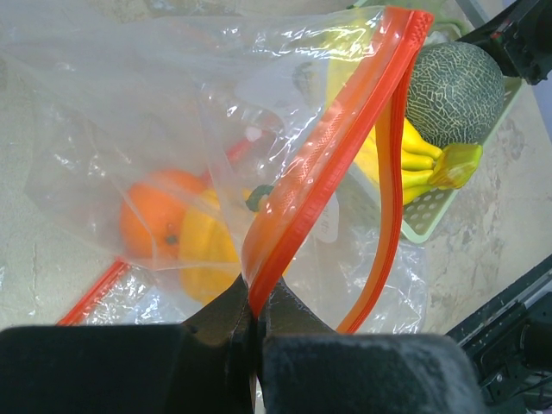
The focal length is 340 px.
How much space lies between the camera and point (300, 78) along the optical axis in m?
0.313

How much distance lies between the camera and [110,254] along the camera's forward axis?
0.940ft

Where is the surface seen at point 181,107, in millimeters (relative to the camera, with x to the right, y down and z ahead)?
(-90, -93, 303)

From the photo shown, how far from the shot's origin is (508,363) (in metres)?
0.445

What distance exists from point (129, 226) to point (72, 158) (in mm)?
77

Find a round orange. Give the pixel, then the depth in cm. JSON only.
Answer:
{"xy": [151, 220], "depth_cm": 27.4}

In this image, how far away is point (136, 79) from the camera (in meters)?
0.296

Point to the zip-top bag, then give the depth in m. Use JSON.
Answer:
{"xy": [129, 103], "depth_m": 0.294}

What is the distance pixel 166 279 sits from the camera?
29.7cm

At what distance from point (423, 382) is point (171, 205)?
0.878 ft

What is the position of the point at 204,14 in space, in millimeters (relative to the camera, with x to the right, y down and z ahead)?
(-79, -205, 349)

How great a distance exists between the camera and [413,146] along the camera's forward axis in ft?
1.056

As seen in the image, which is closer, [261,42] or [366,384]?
[366,384]

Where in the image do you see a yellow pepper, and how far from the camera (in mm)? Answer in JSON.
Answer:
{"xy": [207, 250], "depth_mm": 262}

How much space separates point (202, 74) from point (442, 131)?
0.242m

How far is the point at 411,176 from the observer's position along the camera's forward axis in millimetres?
314

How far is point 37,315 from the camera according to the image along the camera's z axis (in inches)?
10.27

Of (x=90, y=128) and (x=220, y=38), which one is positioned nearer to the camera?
(x=90, y=128)

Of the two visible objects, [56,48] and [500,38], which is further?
[500,38]

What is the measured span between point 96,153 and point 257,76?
160 millimetres
